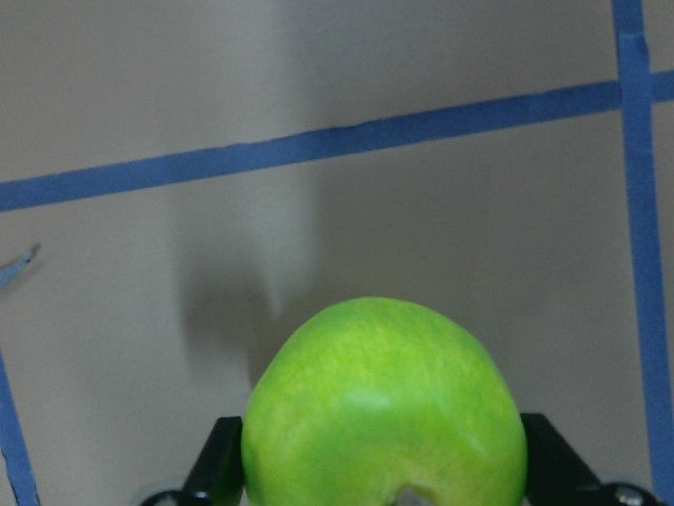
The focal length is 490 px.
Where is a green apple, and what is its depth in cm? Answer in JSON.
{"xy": [380, 401], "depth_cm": 12.1}
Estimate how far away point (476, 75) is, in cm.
16.2
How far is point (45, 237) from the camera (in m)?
0.170
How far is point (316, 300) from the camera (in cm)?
17.3
